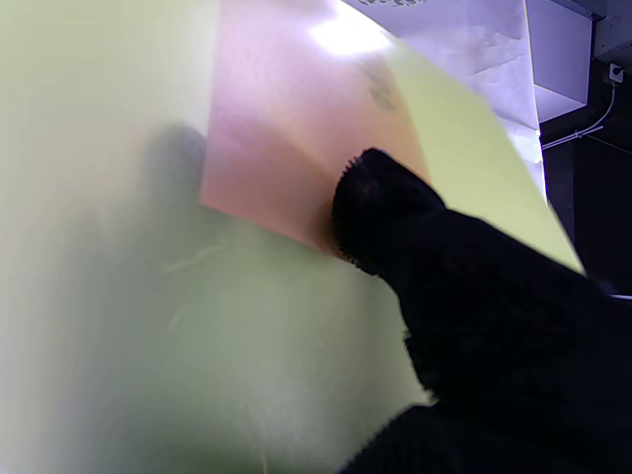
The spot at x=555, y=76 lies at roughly 1.872 m from the camera.
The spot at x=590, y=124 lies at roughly 2.097 m from the camera.
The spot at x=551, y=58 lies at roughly 1.870 m from the camera.
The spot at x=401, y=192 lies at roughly 0.082 m from the camera.
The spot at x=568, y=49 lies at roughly 1.925 m from the camera.
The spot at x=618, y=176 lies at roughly 2.129 m from the camera.
